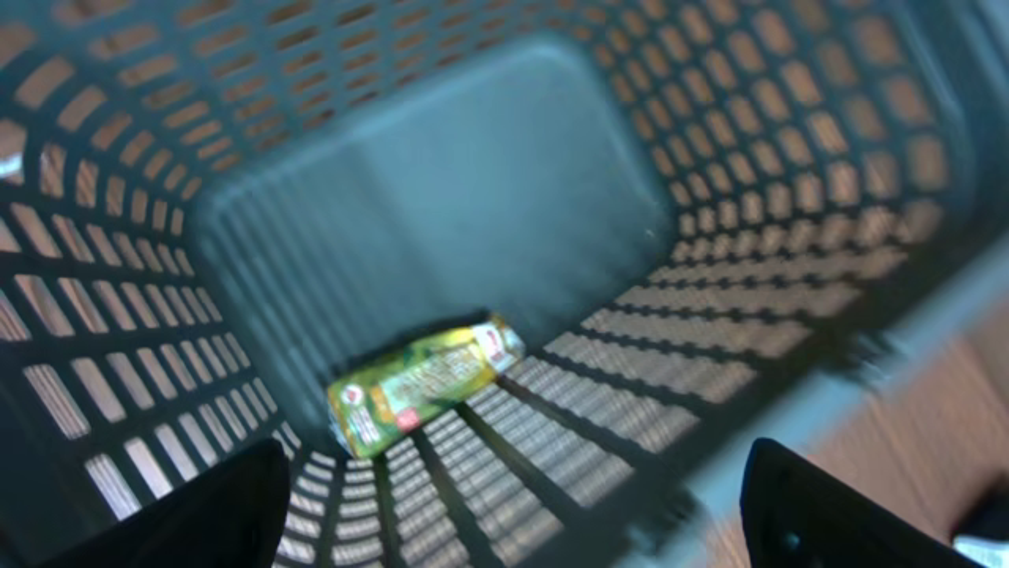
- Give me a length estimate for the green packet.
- 13.6 cm.
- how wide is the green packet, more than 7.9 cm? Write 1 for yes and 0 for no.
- 0
